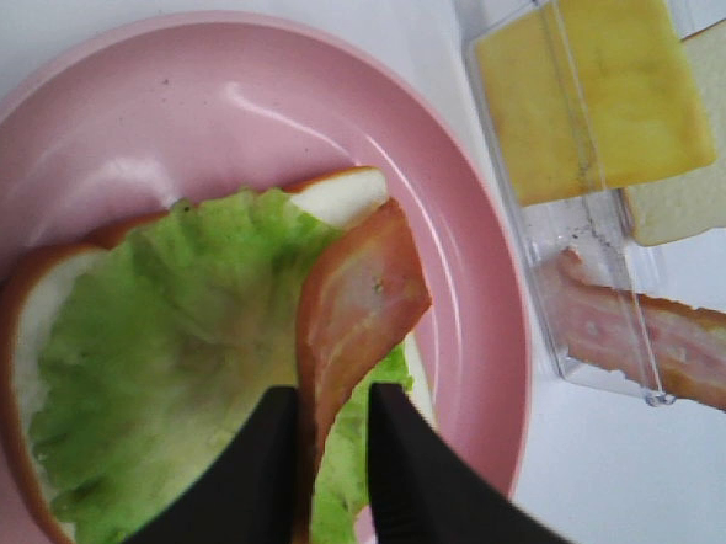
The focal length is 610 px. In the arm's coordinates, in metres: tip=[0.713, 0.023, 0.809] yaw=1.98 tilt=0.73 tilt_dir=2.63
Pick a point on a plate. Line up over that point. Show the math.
Plate: at (199, 105)
Going straight down, the gripper lands at: (218, 395)
Gap right in the image ~ 0.004 m
Gap up in the image ~ 0.085 m
Image right, in the arm's axes = (cos(yaw), sin(yaw)) = (cos(1.98), sin(1.98)) = (-0.398, 0.917)
Image up, in the arm's axes = (-sin(yaw), cos(yaw)) = (-0.917, -0.398)
Move = gap right * image right + gap up * image up = 0.004 * (-0.398, 0.917) + 0.085 * (-0.917, -0.398) = (-0.080, -0.030) m
Target = tip + move = (0.713, 0.023) + (-0.080, -0.030) = (0.633, -0.007) m
Length of the move = sqrt((-0.080)**2 + (-0.030)**2) = 0.085 m
Lined up before the move (within 0.02 m)? 0.085 >= 0.02, so no
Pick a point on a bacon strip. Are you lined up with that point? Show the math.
Bacon strip: at (686, 335)
Going straight down, the gripper lands at: (218, 395)
Gap right in the image ~ 0.189 m
Gap up in the image ~ 0.014 m
Image right, in the arm's axes = (cos(yaw), sin(yaw)) = (cos(1.98), sin(1.98)) = (-0.398, 0.917)
Image up, in the arm's axes = (-sin(yaw), cos(yaw)) = (-0.917, -0.398)
Move = gap right * image right + gap up * image up = 0.189 * (-0.398, 0.917) + 0.014 * (-0.917, -0.398) = (-0.088, 0.168) m
Target = tip + move = (0.713, 0.023) + (-0.088, 0.168) = (0.625, 0.191) m
Length of the move = sqrt((-0.088)**2 + 0.168**2) = 0.190 m
Lined up (within 0.02 m)? 0.190 >= 0.02, so no
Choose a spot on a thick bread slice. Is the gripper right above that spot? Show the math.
Thick bread slice: at (674, 208)
Going straight down, the gripper lands at: (218, 395)
Gap right in the image ~ 0.274 m
Gap up in the image ~ 0.079 m
Image right, in the arm's axes = (cos(yaw), sin(yaw)) = (cos(1.98), sin(1.98)) = (-0.398, 0.917)
Image up, in the arm's axes = (-sin(yaw), cos(yaw)) = (-0.917, -0.398)
Move = gap right * image right + gap up * image up = 0.274 * (-0.398, 0.917) + 0.079 * (-0.917, -0.398) = (-0.181, 0.220) m
Target = tip + move = (0.713, 0.023) + (-0.181, 0.220) = (0.532, 0.243) m
Length of the move = sqrt((-0.181)**2 + 0.220**2) = 0.285 m
Lined up (within 0.02 m)? 0.285 >= 0.02, so no
